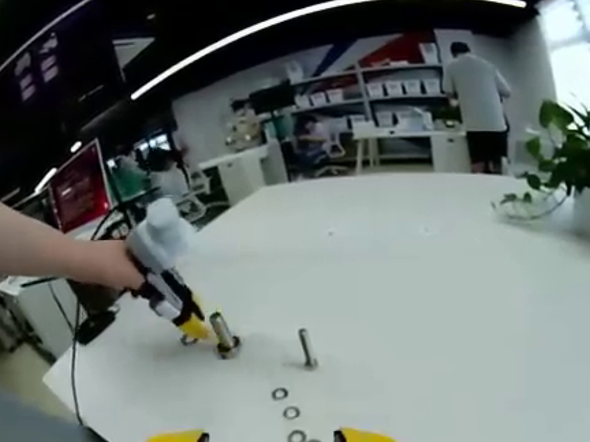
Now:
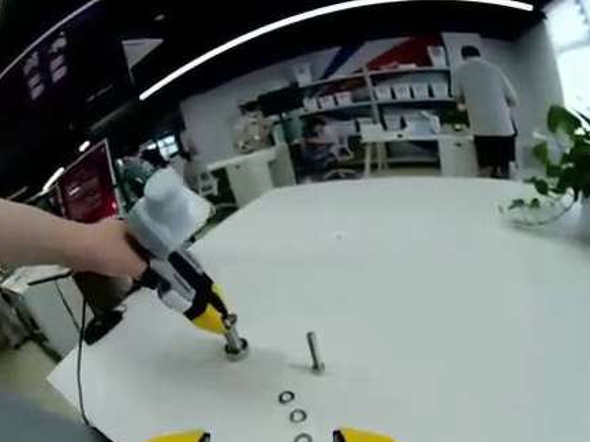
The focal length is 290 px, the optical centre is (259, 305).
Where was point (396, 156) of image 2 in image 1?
[388, 152]
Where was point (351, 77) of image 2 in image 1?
[343, 74]
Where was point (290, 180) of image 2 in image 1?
[282, 178]
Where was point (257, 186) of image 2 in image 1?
[249, 184]
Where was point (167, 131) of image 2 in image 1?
[159, 130]
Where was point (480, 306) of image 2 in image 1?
[473, 300]
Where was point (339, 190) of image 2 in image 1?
[331, 187]
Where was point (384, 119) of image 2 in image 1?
[376, 116]
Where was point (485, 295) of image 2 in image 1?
[478, 289]
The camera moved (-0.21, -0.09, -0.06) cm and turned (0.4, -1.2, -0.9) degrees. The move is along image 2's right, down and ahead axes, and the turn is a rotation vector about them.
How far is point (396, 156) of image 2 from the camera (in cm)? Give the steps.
Same point in image 1: (388, 152)
Lens distortion: too large to triangulate
Depth ≈ 395.1 cm
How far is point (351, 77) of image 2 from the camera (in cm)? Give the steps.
Same point in image 1: (343, 74)
Lens distortion: too large to triangulate
Depth ≈ 361.8 cm
